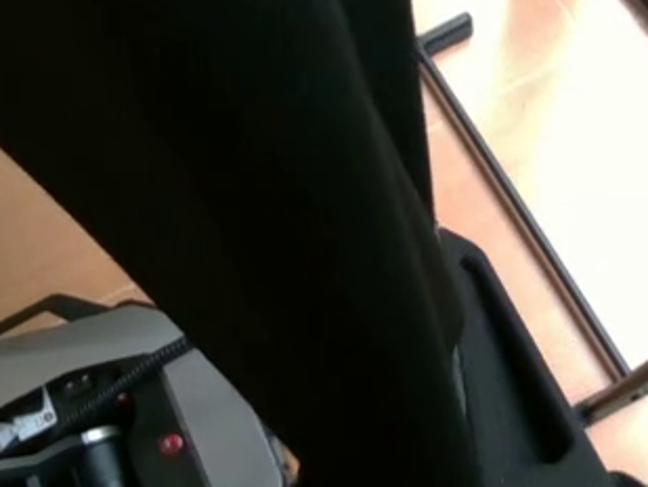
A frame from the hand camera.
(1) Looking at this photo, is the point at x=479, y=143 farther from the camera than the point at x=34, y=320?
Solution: Yes.
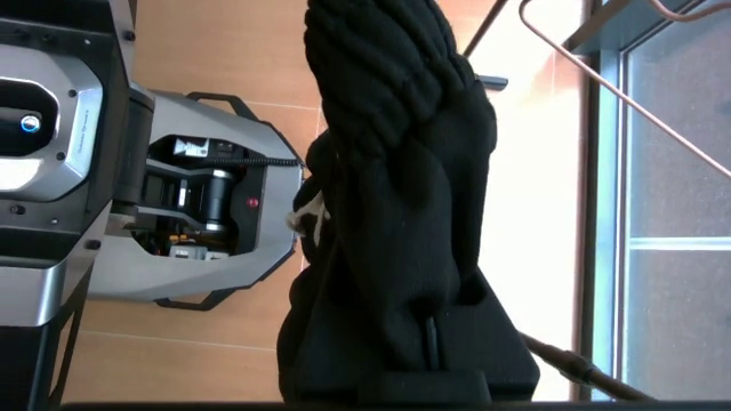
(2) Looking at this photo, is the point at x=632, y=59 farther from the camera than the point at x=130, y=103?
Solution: Yes.
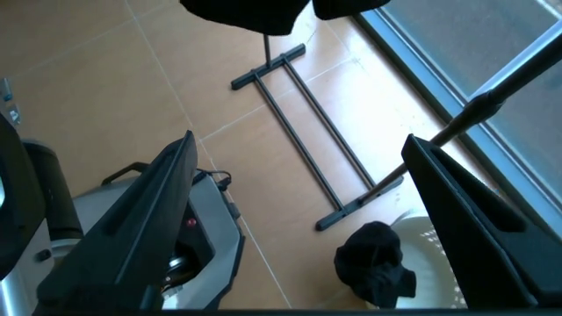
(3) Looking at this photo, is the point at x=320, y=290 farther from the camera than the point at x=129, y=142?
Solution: No.
